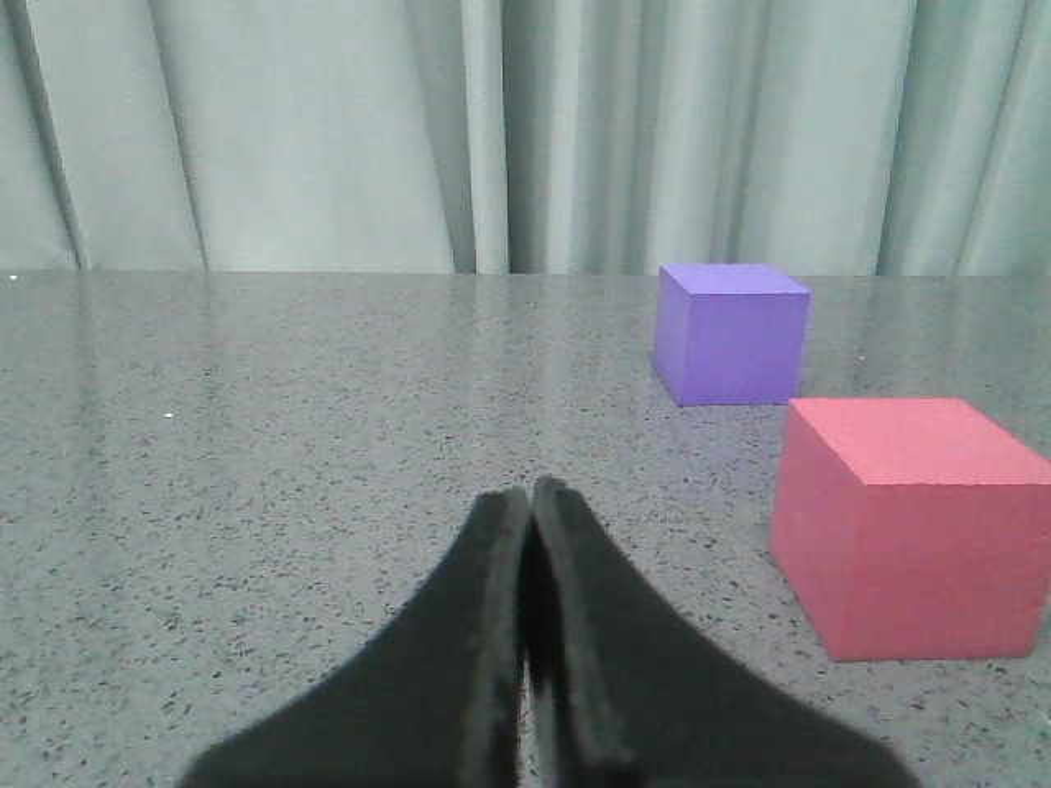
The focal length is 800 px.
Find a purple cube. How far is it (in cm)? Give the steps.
Position in the image: (731, 320)
Edge pixels: (656, 334), (803, 334)
Apparent size = 803 − 656 = 147 px
Physical size ≈ 7.9 cm
Distance from the camera = focal length × physical size / apparent size = 800 × 7.9 / 147 = 43.0 cm
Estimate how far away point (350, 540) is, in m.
0.29
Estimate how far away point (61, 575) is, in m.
0.27
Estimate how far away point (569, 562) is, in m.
0.09
